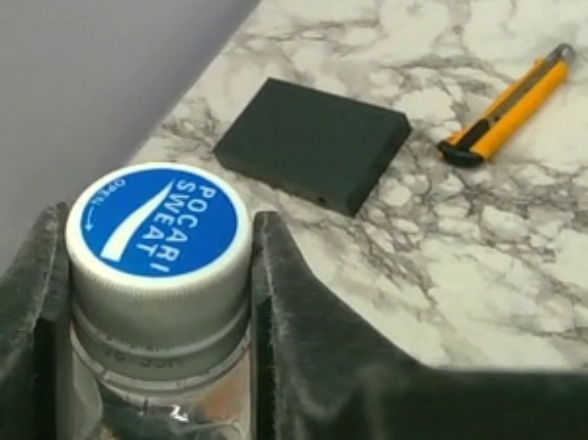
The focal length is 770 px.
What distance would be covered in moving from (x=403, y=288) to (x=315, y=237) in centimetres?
9.4

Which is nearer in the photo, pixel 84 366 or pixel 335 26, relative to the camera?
pixel 84 366

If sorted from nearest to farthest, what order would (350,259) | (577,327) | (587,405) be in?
(587,405) → (577,327) → (350,259)

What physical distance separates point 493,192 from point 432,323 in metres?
0.119

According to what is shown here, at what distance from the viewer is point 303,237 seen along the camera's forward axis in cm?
66.7

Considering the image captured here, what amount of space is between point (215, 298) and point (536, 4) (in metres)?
0.680

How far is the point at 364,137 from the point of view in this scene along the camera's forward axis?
0.669 metres

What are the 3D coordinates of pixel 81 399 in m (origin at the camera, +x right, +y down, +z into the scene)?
(-0.035, 0.029, 0.124)

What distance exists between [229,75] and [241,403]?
717 millimetres

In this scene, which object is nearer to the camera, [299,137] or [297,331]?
[297,331]

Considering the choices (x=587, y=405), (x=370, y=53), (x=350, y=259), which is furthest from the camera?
(x=370, y=53)

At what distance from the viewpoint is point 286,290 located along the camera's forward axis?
0.105 metres

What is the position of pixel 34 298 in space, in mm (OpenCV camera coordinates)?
(-34, 10, 100)

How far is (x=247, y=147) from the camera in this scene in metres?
0.715

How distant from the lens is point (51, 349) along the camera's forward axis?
0.099m

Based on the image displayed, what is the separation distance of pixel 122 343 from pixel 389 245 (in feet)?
1.712

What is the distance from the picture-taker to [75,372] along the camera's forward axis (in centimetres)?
12.2

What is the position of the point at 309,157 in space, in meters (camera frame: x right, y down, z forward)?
(0.013, -0.056, 0.681)

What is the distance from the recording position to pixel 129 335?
0.118 m

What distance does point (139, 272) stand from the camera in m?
0.113

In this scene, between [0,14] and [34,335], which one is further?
[0,14]

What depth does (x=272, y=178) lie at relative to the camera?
27.35 inches

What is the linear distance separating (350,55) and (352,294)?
26.9 centimetres
